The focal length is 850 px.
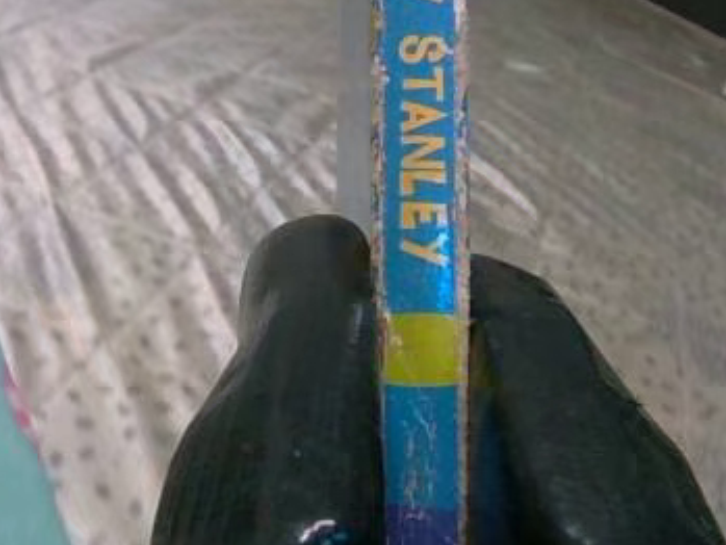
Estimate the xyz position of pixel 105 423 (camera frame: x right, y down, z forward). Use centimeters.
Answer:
(-11.0, 6.4, 36.5)

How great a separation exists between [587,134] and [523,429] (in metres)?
0.80

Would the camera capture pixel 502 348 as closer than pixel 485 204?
Yes

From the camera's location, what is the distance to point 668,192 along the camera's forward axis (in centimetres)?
74.7

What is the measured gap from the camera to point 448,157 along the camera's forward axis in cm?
7.2

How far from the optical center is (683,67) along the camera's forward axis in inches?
46.88

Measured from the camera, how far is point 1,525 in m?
0.31

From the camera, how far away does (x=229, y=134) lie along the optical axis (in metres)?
0.62

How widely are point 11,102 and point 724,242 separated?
555mm

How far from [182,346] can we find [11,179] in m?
0.17

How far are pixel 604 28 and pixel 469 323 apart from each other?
1295 mm

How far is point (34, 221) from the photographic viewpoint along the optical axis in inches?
18.59

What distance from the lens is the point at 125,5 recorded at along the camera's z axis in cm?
80.1

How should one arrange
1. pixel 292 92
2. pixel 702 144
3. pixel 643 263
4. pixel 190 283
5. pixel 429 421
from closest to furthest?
1. pixel 429 421
2. pixel 190 283
3. pixel 643 263
4. pixel 292 92
5. pixel 702 144

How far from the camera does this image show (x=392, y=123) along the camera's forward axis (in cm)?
7.3

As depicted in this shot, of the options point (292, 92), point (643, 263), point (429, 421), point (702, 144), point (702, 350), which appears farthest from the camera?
point (702, 144)

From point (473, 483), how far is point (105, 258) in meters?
0.42

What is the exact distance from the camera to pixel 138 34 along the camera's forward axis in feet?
2.45

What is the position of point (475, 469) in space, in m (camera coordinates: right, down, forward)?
(0.009, 0.015, 0.068)

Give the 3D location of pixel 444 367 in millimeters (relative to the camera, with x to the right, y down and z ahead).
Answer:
(7, 8, 69)

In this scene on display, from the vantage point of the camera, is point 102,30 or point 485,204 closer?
point 485,204

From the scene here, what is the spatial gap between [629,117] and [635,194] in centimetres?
21.8
